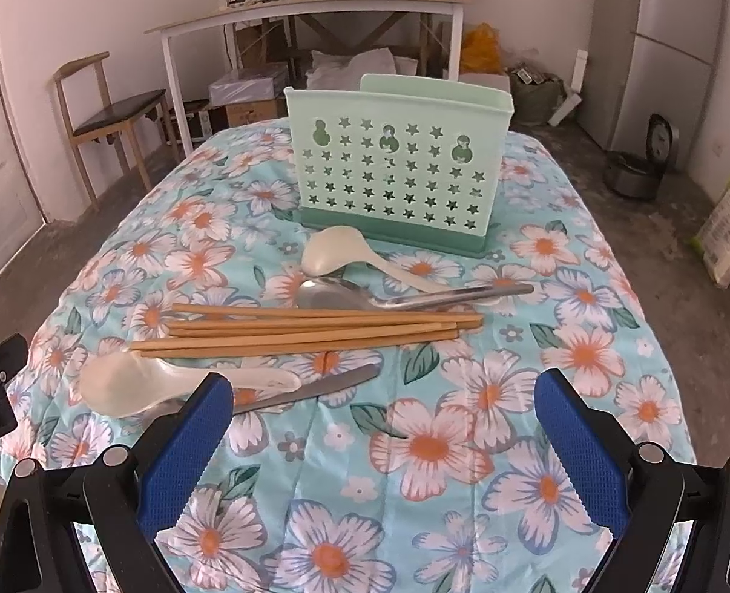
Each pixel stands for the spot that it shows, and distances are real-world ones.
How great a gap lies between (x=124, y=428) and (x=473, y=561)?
226 millimetres

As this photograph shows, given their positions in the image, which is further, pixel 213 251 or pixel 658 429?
pixel 213 251

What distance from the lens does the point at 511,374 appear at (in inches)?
9.09

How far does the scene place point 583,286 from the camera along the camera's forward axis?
276 mm

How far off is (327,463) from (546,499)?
126mm

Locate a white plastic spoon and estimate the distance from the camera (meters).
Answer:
[147,378], 0.231 meters

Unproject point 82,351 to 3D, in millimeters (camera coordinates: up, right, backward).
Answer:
(-50, -238, -245)

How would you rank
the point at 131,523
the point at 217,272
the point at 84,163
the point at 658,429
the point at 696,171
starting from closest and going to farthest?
the point at 131,523 → the point at 658,429 → the point at 217,272 → the point at 84,163 → the point at 696,171

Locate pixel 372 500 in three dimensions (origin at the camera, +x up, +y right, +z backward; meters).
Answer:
(-0.110, 0.003, -0.179)

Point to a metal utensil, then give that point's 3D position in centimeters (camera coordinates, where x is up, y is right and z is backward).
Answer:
(309, 390), at (-6.0, -3.5, -22.9)

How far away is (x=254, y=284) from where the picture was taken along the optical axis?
0.292 metres

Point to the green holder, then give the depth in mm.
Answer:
[397, 167], 285 mm

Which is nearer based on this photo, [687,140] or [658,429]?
[658,429]

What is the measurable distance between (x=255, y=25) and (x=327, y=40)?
1.396ft

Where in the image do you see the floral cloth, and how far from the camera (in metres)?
[436,457], 0.195 metres

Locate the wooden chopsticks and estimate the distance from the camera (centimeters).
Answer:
(309, 327), 26.1 centimeters

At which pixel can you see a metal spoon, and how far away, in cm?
(413, 297), 28.3 cm

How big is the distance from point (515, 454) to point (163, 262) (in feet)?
1.062

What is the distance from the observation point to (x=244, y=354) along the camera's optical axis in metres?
0.247

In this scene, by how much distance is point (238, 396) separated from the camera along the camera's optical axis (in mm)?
227

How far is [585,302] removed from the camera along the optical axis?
26.6 centimetres

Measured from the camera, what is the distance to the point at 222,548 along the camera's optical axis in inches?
6.14

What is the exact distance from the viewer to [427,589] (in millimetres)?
141
